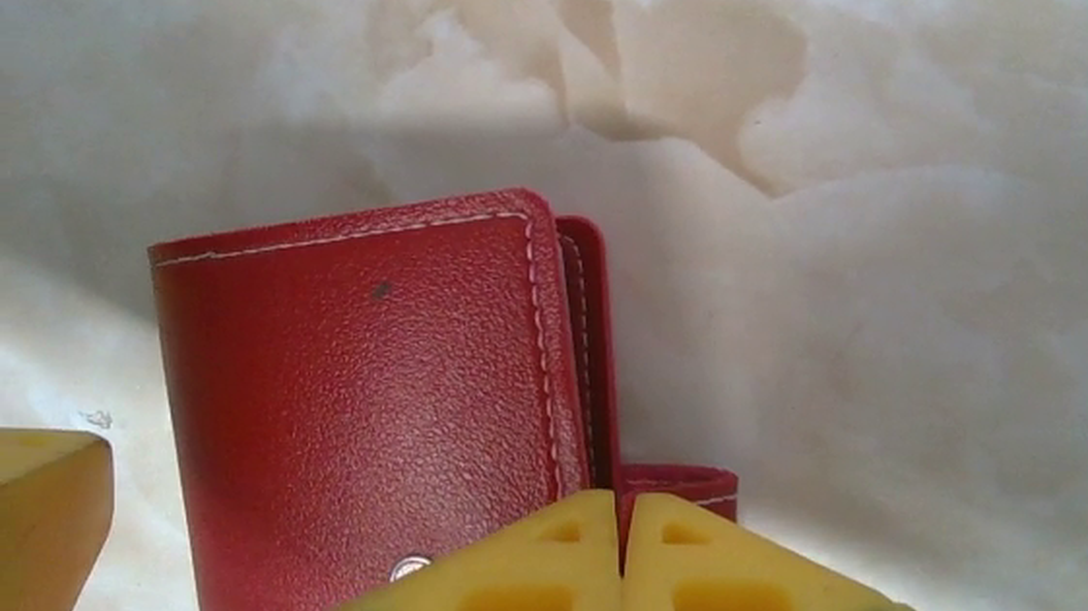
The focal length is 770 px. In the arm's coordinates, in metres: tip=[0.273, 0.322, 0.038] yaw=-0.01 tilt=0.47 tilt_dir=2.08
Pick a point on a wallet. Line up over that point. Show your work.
Wallet: pixel (390, 375)
Where the gripper would land: (669, 460)
Offset right in the image ~ -0.035 m
Offset up in the image ~ 0.017 m
Image right, in the arm's axes = (cos(yaw), sin(yaw)) = (cos(-0.01), sin(-0.01)) = (1.000, -0.010)
Image up, in the arm's axes = (-sin(yaw), cos(yaw)) = (0.010, 1.000)
Move = offset right * image right + offset up * image up = -0.035 * (1.000, -0.010) + 0.017 * (0.010, 1.000) = (-0.035, 0.017) m
Target = tip + move = (0.273, 0.322) + (-0.035, 0.017) = (0.238, 0.339) m
Distance to move = sqrt((-0.035)**2 + 0.017**2) = 0.039 m
Lined up already (within 0.02 m)? 0.039 >= 0.02, so no
